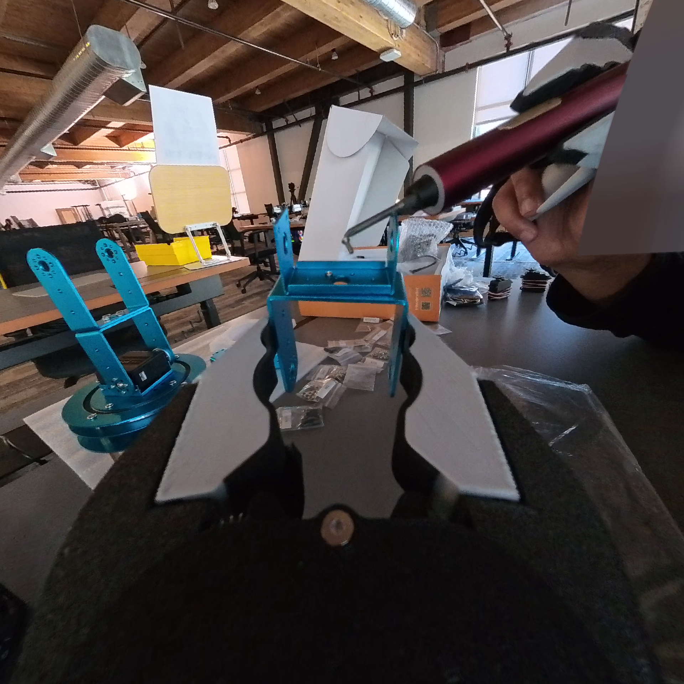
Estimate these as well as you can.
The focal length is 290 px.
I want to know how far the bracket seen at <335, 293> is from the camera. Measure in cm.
11.5 centimetres

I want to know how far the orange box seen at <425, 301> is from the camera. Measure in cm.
51.4 centimetres

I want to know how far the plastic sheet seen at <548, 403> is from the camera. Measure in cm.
31.4 centimetres

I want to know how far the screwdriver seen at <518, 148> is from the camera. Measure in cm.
11.4 centimetres

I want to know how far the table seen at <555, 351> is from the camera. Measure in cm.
40.3 centimetres

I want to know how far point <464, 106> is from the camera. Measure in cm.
499.9 centimetres

